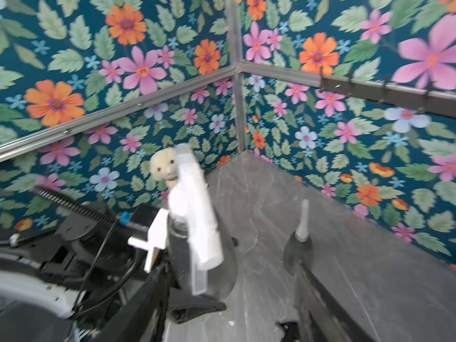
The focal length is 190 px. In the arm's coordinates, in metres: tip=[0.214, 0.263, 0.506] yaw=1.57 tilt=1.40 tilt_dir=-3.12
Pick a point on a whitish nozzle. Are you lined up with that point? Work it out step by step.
Whitish nozzle: pixel (302, 234)
Where the gripper would land, going straight down: below the image
Gap right in the image ≈ 0.146 m
Gap up in the image ≈ 0.234 m
Image right, in the arm's axes = (cos(yaw), sin(yaw)) = (cos(1.57), sin(1.57)) = (0.001, 1.000)
Image up, in the arm's axes = (-sin(yaw), cos(yaw)) = (-1.000, 0.001)
Move = gap right · image right + gap up · image up = 0.146 · (0.001, 1.000) + 0.234 · (-1.000, 0.001) = (-0.234, 0.146) m
New position = tip + move = (0.214, 0.263) + (-0.234, 0.146) = (-0.020, 0.409) m
Length of the move = √((-0.234)² + 0.146²) = 0.276 m
Lined up (within 0.02 m)? 0.276 ≥ 0.02, so no
